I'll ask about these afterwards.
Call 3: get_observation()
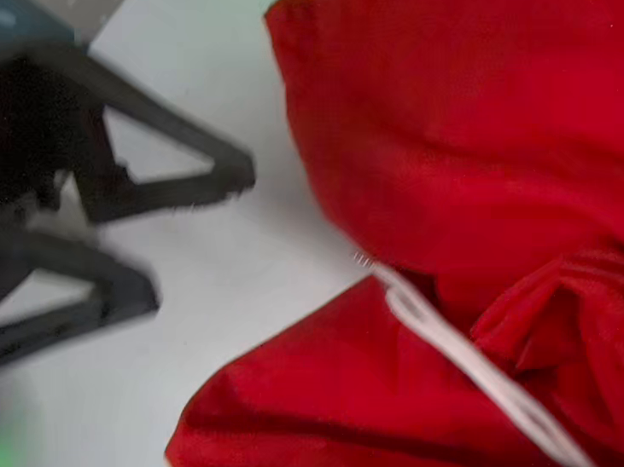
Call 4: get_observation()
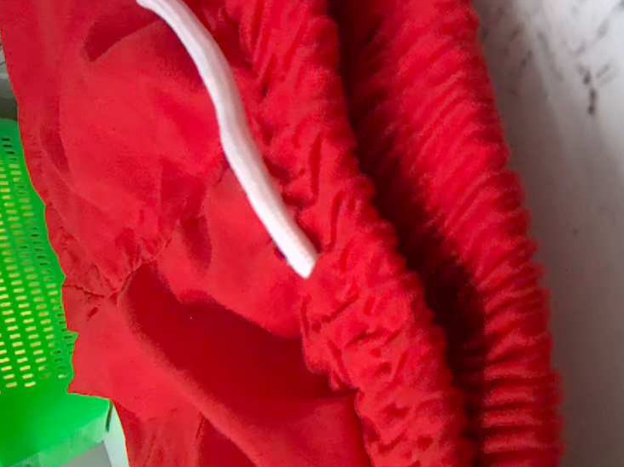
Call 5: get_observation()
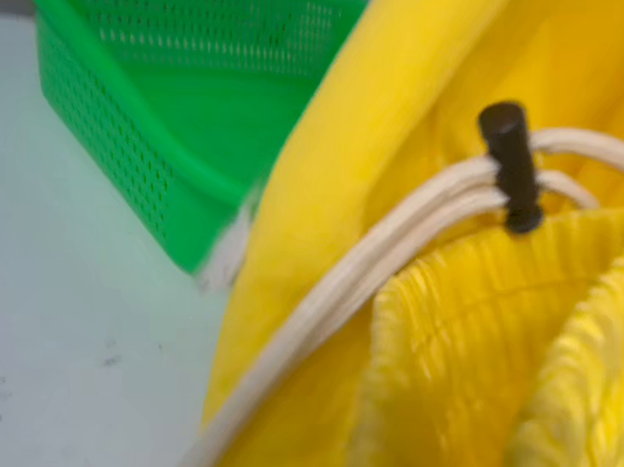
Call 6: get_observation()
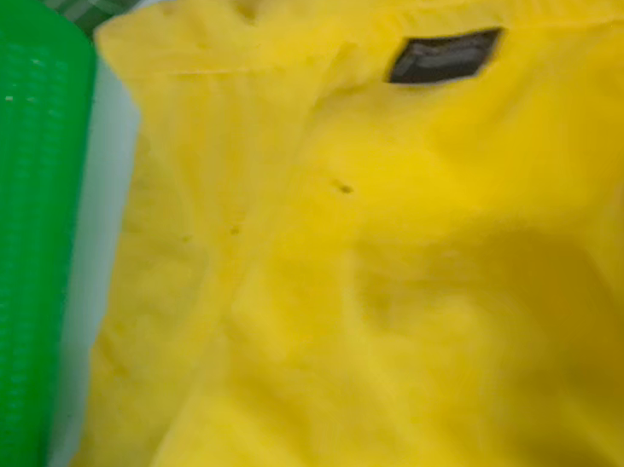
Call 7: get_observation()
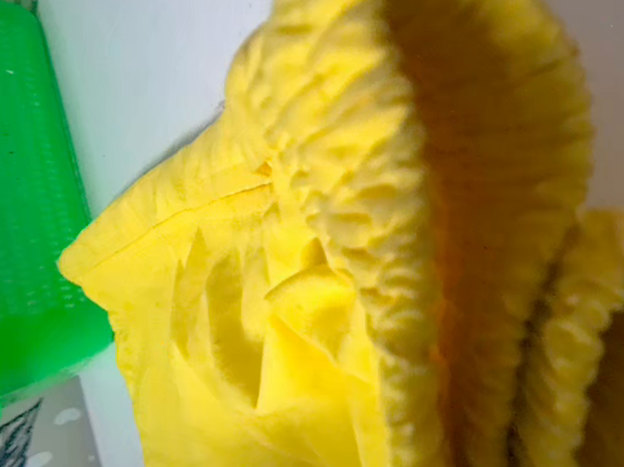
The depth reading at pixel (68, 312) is 56.7cm.
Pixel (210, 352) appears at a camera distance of 25.0cm.
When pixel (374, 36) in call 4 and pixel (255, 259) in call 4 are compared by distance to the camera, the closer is pixel (374, 36) in call 4.
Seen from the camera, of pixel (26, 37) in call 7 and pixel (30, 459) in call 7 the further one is pixel (30, 459) in call 7.
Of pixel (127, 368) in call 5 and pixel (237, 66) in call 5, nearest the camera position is pixel (127, 368) in call 5.
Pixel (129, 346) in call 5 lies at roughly 35.1cm from the camera.
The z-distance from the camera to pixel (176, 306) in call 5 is 38.2cm.
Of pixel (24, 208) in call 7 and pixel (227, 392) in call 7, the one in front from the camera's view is pixel (227, 392) in call 7.
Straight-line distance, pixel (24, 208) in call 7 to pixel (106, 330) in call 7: 11.2cm.
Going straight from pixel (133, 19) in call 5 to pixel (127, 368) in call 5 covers 27.3cm.
